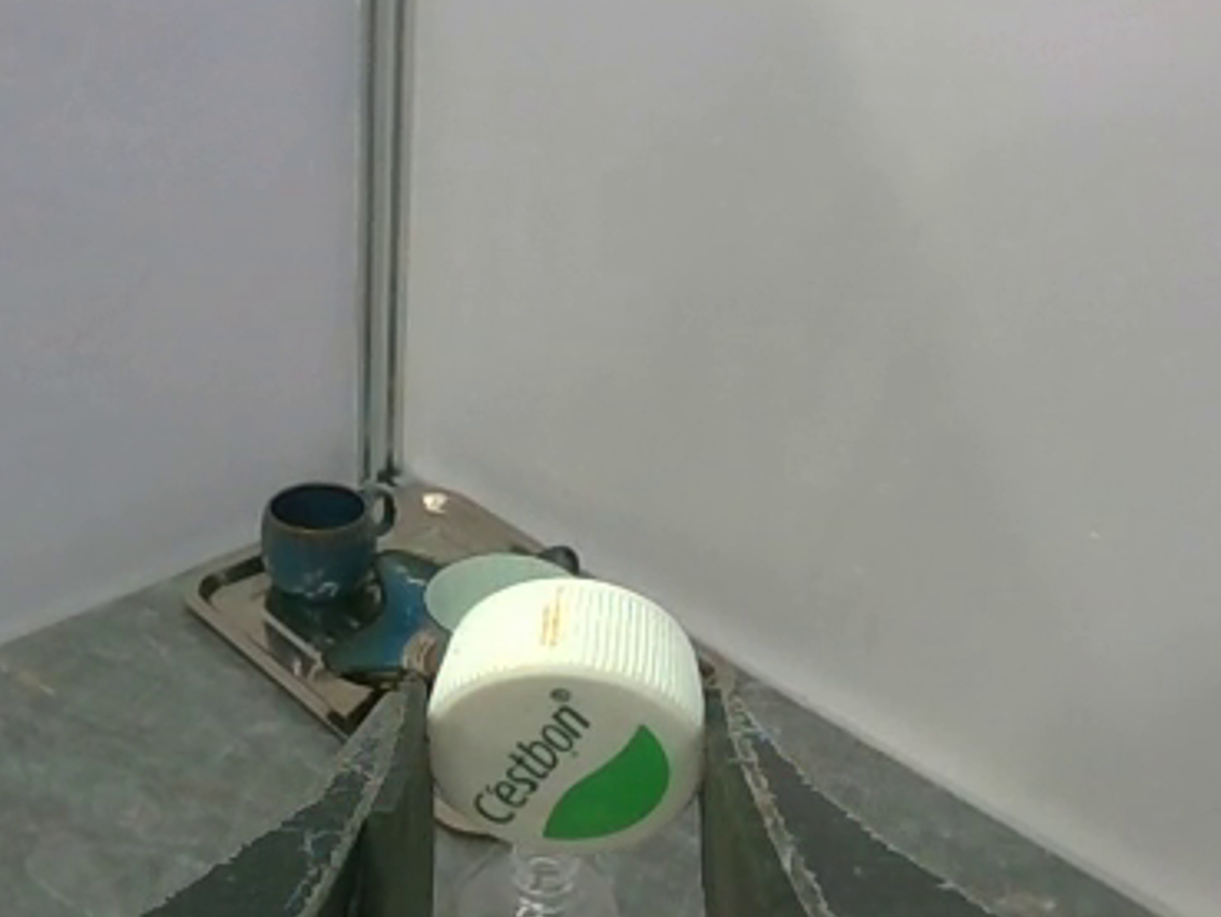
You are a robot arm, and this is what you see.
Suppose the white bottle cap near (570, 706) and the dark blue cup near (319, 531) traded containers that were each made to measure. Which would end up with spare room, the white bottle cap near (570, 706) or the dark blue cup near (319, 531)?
the white bottle cap

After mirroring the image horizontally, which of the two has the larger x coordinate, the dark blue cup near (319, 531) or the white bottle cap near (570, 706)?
the dark blue cup

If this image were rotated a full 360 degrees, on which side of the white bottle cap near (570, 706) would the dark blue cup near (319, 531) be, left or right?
left

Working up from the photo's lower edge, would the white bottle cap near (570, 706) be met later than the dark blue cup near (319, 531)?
no

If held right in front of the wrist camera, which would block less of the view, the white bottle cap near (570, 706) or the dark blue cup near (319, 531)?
the white bottle cap

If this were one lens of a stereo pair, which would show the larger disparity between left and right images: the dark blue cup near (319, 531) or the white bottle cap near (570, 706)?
the white bottle cap

